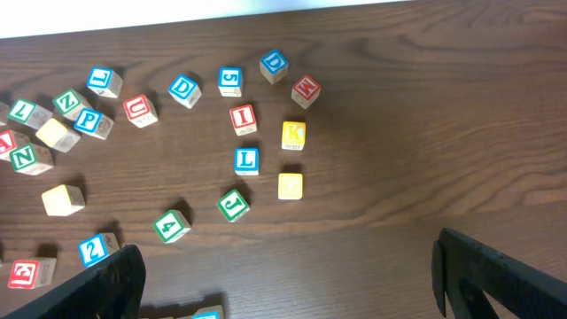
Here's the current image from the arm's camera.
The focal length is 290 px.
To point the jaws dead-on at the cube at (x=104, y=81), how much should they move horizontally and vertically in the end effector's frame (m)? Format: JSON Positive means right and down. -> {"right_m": -0.246, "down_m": -0.004}
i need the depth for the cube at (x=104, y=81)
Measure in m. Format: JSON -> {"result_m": 0.396}
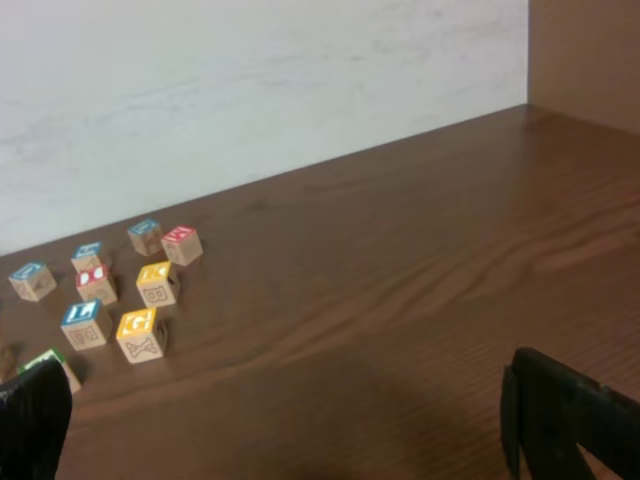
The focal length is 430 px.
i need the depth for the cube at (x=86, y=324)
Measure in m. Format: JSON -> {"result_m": 0.370}
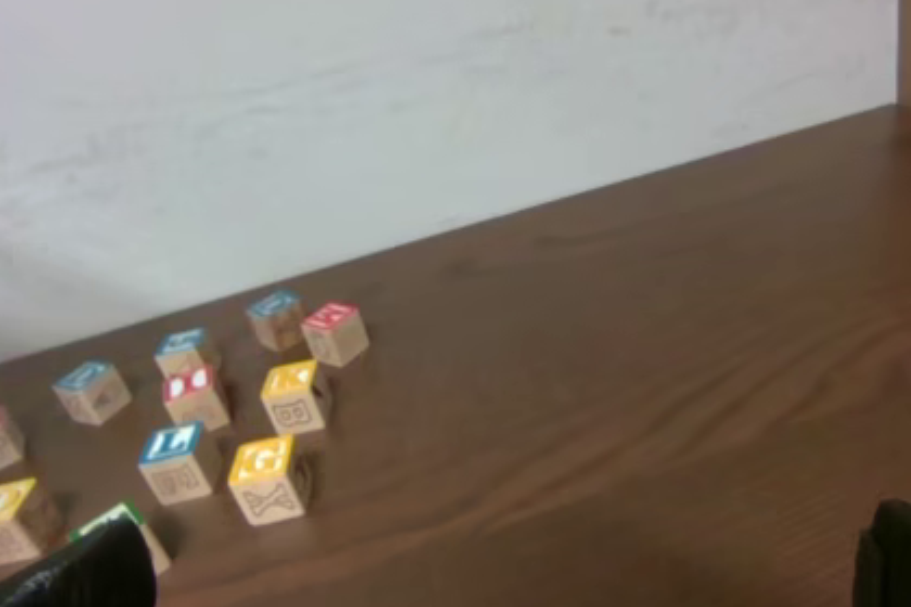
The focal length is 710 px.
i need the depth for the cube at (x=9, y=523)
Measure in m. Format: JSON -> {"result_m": 0.355}
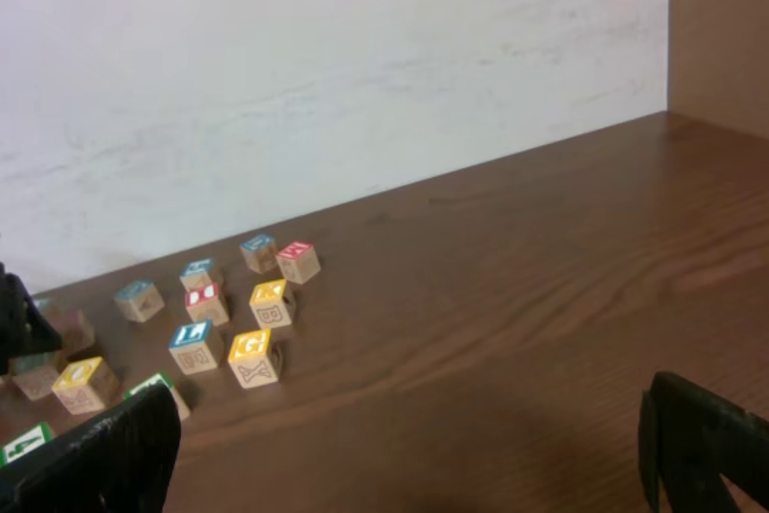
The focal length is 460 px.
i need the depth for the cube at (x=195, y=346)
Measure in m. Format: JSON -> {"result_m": 0.369}
